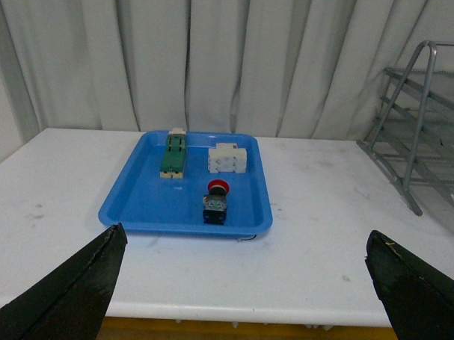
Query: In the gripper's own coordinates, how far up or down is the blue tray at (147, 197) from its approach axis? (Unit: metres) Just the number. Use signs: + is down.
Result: 0.246
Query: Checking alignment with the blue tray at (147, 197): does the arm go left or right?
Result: left
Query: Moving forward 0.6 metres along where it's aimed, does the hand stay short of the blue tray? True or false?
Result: false
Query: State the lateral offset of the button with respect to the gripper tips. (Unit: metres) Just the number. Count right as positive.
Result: -0.005
